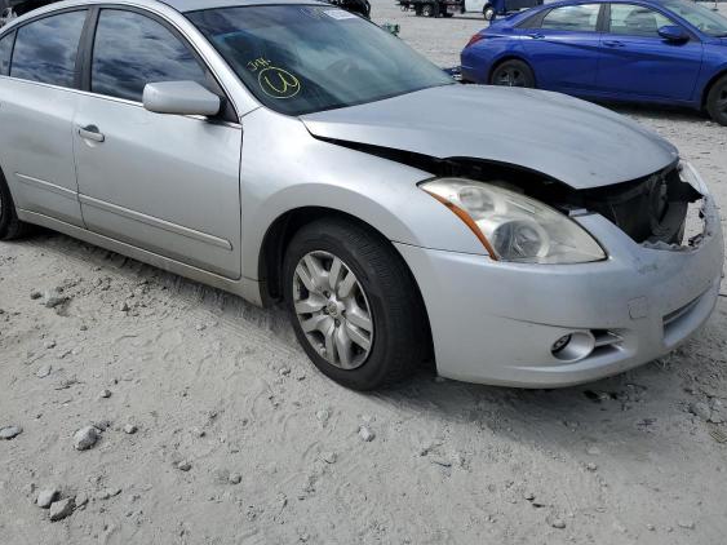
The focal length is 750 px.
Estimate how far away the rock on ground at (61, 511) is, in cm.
243.2
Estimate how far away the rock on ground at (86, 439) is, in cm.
279.9
